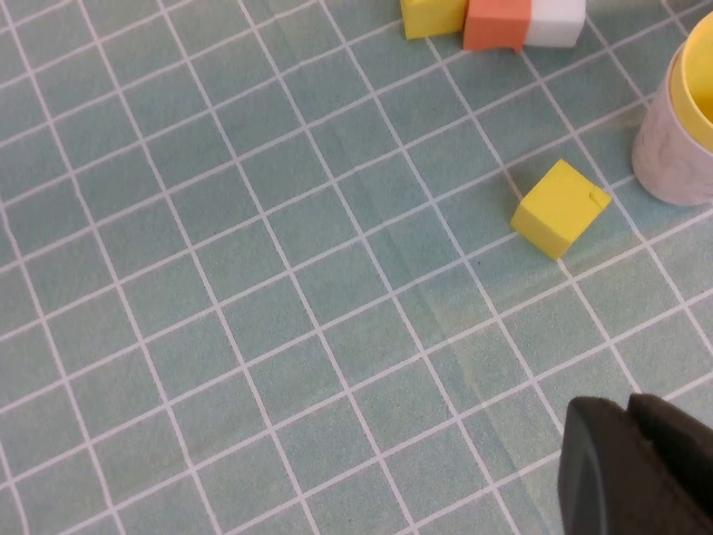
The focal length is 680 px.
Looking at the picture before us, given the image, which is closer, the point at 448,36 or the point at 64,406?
the point at 64,406

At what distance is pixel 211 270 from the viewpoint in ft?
1.337

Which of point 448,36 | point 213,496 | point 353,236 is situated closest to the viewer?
point 213,496

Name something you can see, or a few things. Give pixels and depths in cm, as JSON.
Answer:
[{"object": "pink cup", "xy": [665, 152], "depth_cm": 35.0}]

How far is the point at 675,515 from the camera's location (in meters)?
0.079

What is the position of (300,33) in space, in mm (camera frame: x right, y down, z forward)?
(-38, -158, 445)

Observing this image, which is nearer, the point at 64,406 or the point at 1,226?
the point at 64,406

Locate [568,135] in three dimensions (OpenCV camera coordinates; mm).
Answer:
(128, -85, 415)

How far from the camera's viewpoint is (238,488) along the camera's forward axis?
374mm

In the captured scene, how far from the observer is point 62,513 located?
377mm

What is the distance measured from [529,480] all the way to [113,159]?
31.4 centimetres

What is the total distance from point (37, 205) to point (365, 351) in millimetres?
225

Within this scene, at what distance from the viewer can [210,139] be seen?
430 millimetres

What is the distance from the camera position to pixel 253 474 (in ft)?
1.233

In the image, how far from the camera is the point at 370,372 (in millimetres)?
386

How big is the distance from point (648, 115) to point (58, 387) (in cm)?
36.3

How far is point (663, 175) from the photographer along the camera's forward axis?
14.52 inches

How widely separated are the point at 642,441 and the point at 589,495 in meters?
0.011
